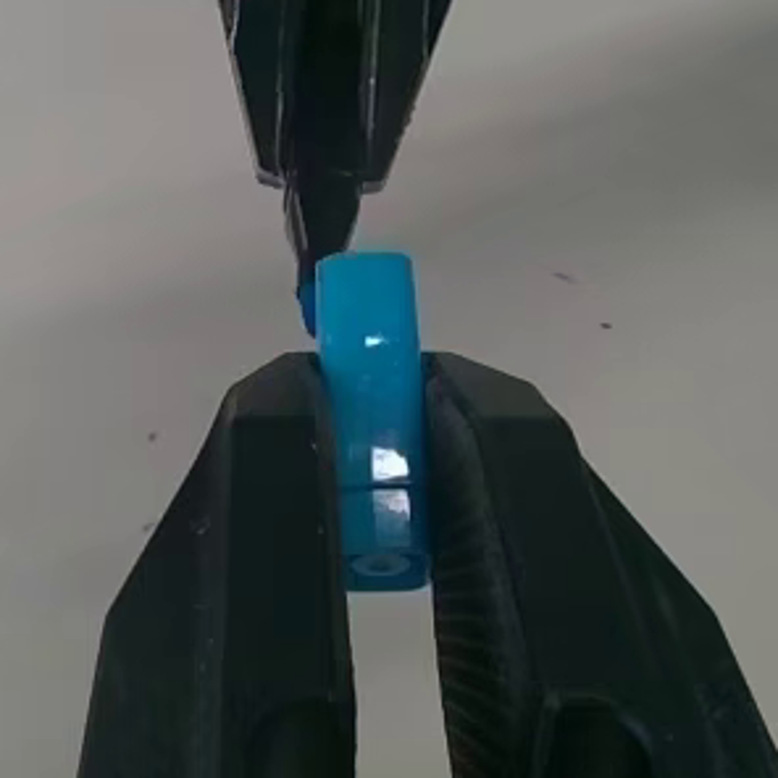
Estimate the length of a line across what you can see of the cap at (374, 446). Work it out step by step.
Actual span ≈ 3.1 cm
Opposite edges: (362, 254), (384, 589)
Span in pixels = √((384 - 362)² + (589 - 254)²) = 336 px
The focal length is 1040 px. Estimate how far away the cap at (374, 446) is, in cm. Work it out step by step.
Depth = focal length × actual span / span in pixels = 1040 × 3.1 / 336 = 9.6 cm
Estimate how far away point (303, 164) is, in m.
0.121
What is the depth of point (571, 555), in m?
0.068
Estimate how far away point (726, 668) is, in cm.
6.4
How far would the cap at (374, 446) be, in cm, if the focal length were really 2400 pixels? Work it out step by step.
Depth = focal length × actual span / span in pixels = 2400 × 3.1 / 336 = 22.1 cm
